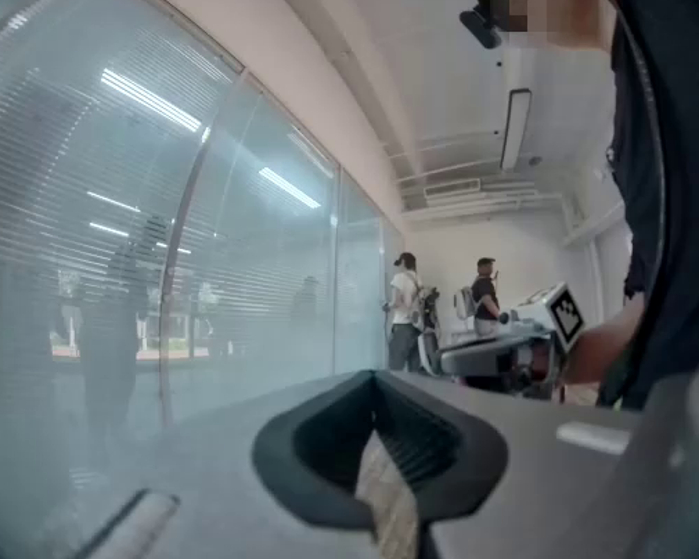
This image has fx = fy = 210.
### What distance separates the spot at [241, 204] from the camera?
about 1.0m

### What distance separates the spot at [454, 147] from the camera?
about 2.8m

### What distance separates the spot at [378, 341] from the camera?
about 2.2m

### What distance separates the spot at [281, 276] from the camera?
about 1.2m

